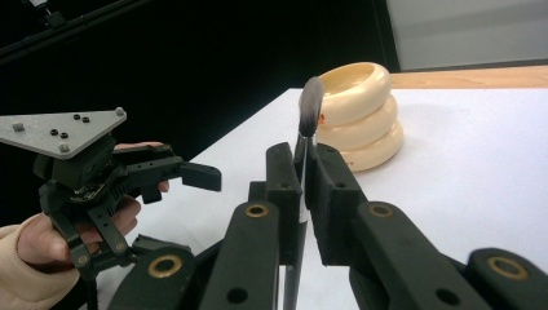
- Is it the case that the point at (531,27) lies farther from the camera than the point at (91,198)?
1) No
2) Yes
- 2
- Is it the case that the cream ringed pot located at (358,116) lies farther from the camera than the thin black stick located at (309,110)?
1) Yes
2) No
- 1
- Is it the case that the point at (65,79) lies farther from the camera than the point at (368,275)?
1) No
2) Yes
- 2
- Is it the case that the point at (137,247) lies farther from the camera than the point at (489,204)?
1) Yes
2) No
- 2
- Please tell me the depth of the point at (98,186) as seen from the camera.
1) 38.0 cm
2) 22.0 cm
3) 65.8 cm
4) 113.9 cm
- 2
